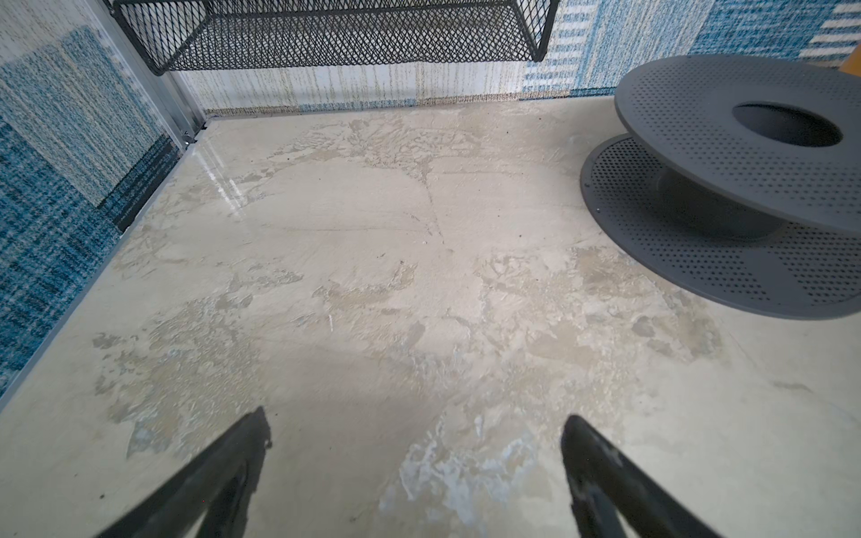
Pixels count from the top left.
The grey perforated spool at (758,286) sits 9.9 inches from the gripper's fingertips.
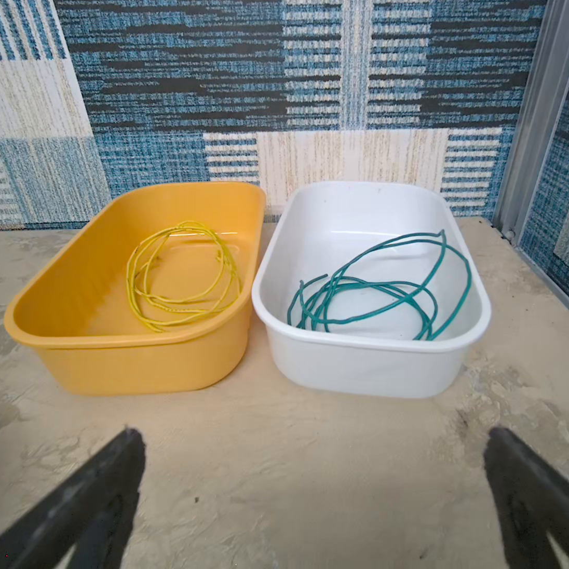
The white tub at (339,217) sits 13.5 inches from the gripper's fingertips.
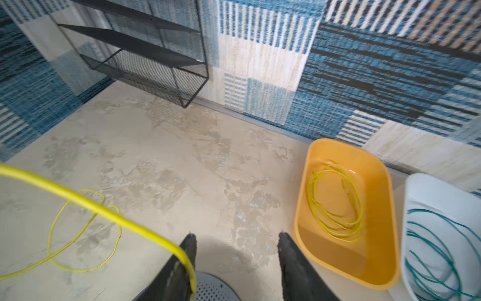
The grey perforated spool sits 7.7 inches from the gripper's fingertips.
